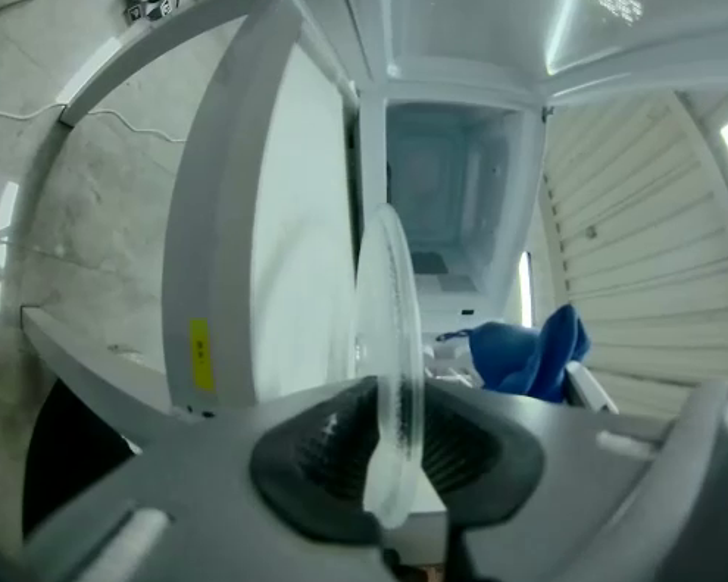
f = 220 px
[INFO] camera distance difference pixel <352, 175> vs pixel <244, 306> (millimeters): 191
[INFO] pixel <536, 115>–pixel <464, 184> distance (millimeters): 253
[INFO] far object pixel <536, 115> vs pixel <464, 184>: pixel <464, 184>
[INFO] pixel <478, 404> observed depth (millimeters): 74
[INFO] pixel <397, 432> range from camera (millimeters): 103
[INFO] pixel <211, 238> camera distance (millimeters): 94
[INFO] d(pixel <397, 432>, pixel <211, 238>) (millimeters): 132
